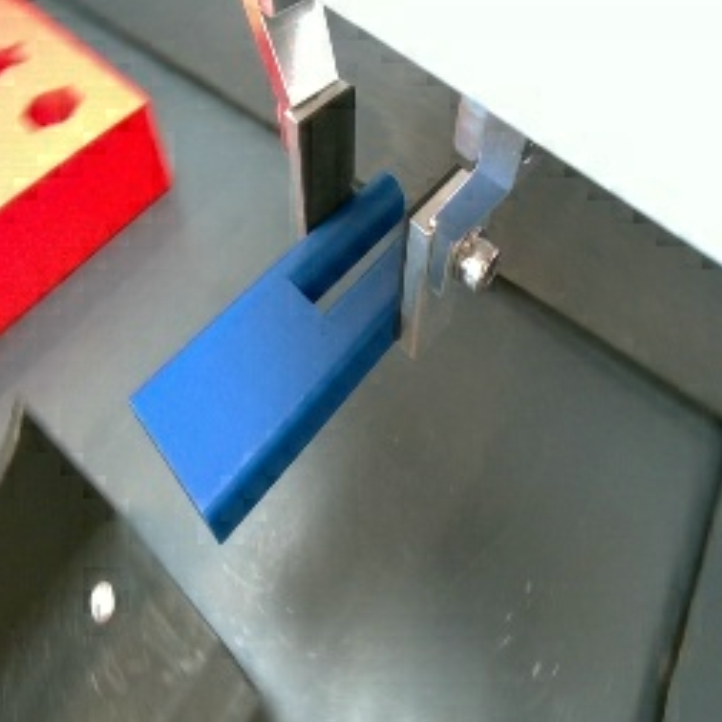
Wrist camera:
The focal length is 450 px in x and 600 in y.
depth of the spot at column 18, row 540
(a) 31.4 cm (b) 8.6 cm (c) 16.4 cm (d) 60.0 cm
c
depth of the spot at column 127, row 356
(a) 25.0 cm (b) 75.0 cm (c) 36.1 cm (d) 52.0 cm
a
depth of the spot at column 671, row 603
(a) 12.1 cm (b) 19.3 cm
b
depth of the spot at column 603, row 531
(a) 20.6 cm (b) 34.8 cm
a
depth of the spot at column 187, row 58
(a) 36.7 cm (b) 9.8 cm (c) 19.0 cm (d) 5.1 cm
a
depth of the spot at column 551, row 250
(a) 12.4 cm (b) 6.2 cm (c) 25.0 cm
c
